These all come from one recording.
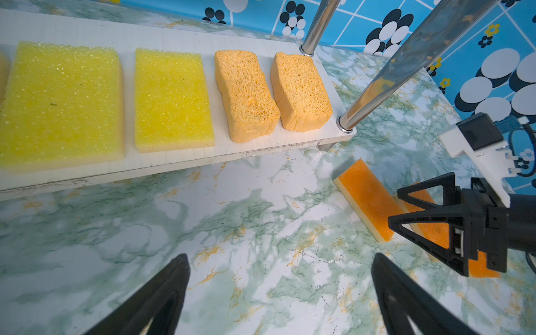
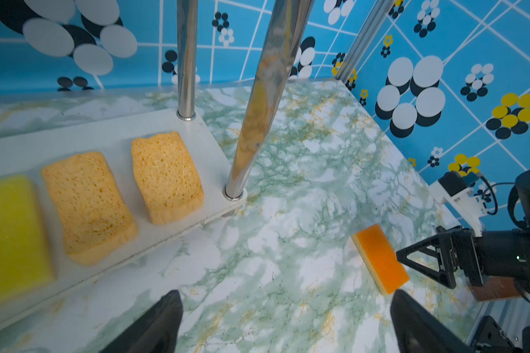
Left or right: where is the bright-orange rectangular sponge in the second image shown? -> right
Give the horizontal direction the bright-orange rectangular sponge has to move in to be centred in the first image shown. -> left
